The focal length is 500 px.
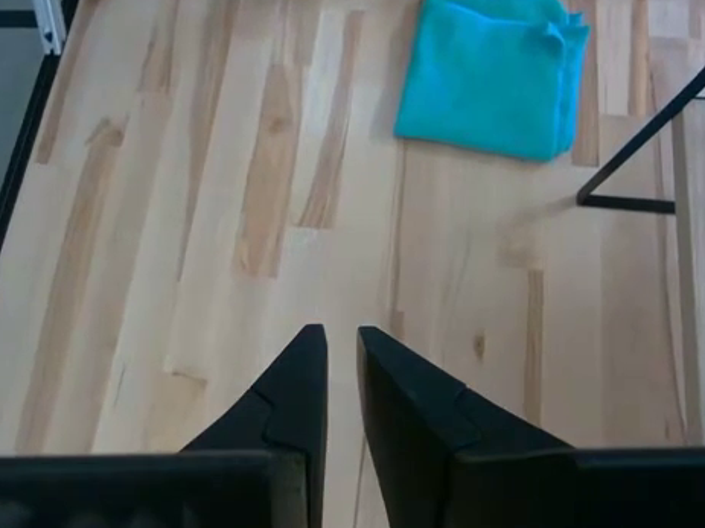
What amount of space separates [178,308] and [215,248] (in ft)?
0.203

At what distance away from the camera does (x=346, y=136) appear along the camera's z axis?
1.527 feet

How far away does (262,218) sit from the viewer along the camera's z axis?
0.445 metres

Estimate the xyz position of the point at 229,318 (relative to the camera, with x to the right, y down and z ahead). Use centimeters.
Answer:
(-10.7, 4.7, 42.0)

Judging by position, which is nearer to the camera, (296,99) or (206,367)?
(206,367)

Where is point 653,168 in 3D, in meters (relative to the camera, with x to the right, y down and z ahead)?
(0.257, -0.082, 0.447)

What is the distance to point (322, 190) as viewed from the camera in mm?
451

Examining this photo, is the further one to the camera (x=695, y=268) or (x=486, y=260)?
(x=486, y=260)

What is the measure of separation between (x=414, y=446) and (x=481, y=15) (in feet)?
1.609

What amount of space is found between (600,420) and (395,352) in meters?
0.364

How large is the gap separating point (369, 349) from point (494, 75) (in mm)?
427

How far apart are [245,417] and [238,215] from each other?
15.69 inches

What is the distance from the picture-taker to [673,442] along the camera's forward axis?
38.8 centimetres

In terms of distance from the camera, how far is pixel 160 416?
0.399 m

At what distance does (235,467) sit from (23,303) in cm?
49.3

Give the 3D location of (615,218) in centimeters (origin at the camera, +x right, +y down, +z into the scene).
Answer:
(22.0, -3.9, 43.6)

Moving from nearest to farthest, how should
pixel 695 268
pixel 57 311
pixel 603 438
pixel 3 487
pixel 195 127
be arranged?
pixel 3 487 < pixel 695 268 < pixel 603 438 < pixel 57 311 < pixel 195 127

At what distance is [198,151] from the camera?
46.6cm

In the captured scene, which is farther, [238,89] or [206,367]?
[238,89]

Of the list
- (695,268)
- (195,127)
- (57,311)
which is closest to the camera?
(695,268)

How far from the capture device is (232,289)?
428mm

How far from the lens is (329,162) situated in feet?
1.504

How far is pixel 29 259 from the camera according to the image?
43.9cm
